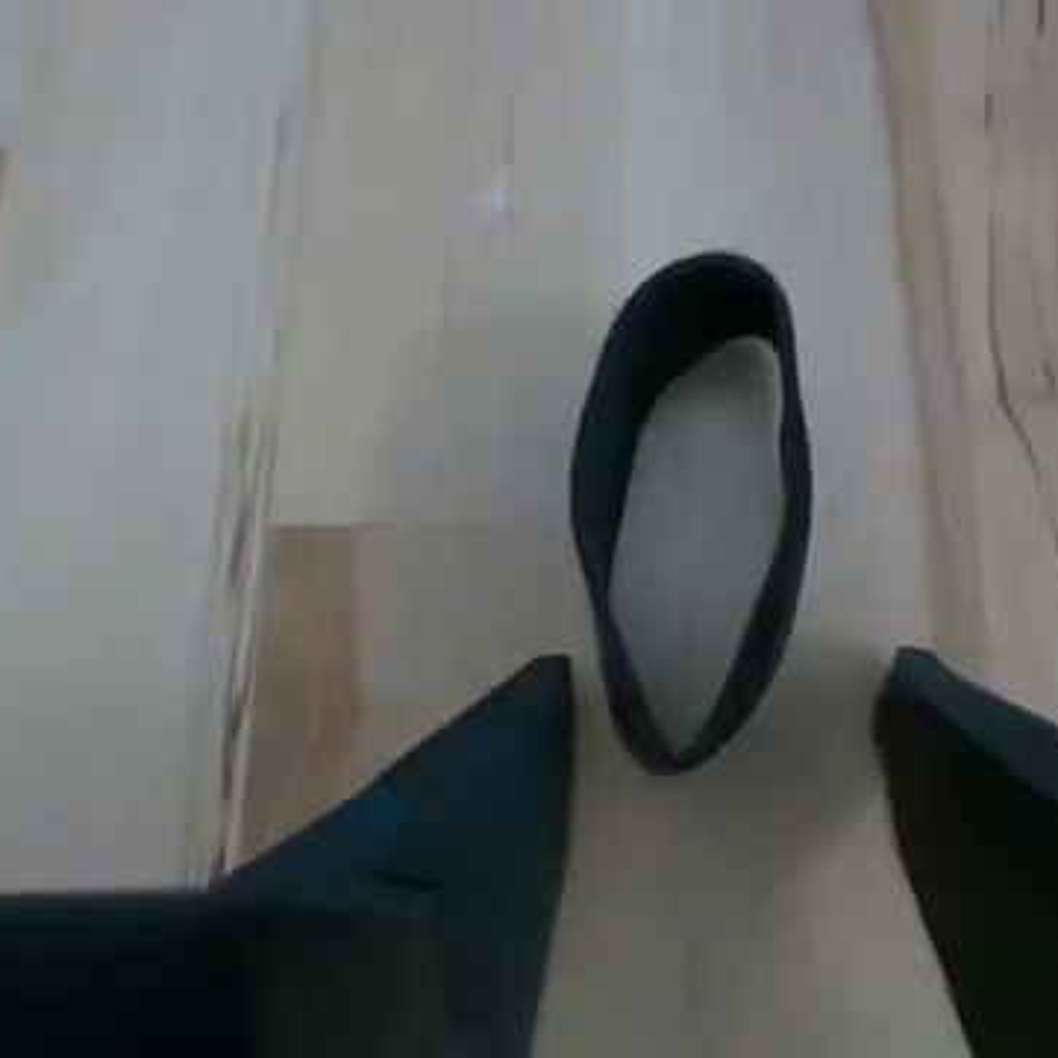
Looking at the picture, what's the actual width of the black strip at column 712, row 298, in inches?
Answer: Around 1.1 inches.
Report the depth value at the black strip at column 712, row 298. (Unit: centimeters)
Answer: Around 11.8 centimeters.
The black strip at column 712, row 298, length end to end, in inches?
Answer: Around 2.4 inches.
